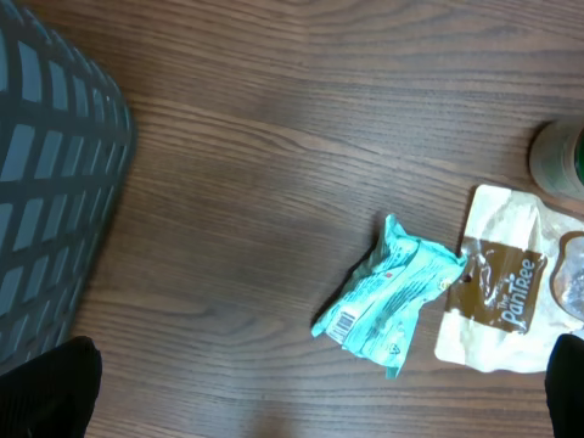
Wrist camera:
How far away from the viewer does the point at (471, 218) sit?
13 inches
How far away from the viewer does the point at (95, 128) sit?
9 inches
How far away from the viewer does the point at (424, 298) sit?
12 inches
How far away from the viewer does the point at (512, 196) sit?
13 inches
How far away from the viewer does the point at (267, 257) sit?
13 inches
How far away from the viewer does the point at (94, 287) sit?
14 inches
